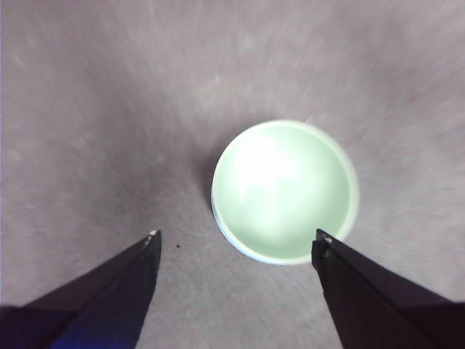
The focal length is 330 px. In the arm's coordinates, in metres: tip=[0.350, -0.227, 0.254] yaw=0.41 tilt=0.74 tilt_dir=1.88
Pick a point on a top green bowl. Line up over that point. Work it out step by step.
Top green bowl: at (285, 190)
Where the gripper would land: (218, 281)
Gap right in the image ~ 0.079 m
Gap up in the image ~ 0.103 m
Image right, in the arm's axes = (cos(yaw), sin(yaw)) = (cos(0.41), sin(0.41)) = (0.917, 0.399)
Image up, in the arm's axes = (-sin(yaw), cos(yaw)) = (-0.399, 0.917)
Move = gap right * image right + gap up * image up = 0.079 * (0.917, 0.399) + 0.103 * (-0.399, 0.917) = (0.031, 0.126) m
Goal = tip + move = (0.350, -0.227) + (0.031, 0.126) = (0.381, -0.101) m
Distance to move = sqrt(0.031**2 + 0.126**2) = 0.130 m
Lined up already (within 0.02 m)? 0.130 >= 0.02, so no
